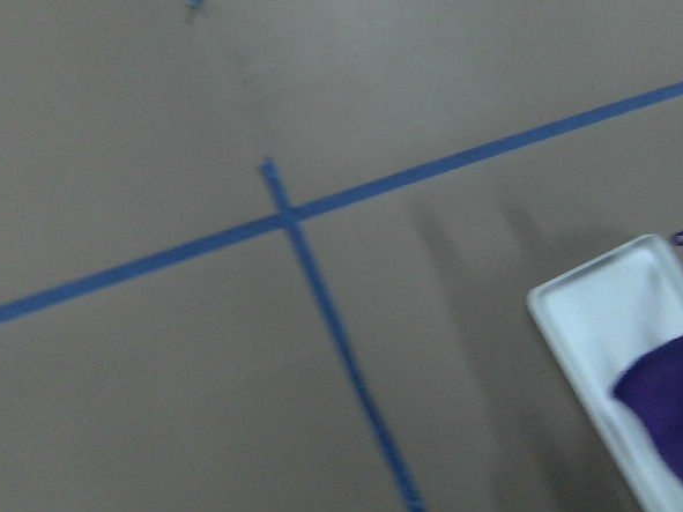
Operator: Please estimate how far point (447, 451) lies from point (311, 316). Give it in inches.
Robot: ~4.5 inches
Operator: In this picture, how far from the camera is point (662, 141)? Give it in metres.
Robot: 0.385 metres or so.
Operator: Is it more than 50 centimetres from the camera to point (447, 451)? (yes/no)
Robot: no
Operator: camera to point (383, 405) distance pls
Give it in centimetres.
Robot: That's 32.1 centimetres.
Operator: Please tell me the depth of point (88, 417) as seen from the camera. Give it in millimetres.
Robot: Estimated at 300 millimetres.
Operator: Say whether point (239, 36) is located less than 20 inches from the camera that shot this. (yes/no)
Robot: yes
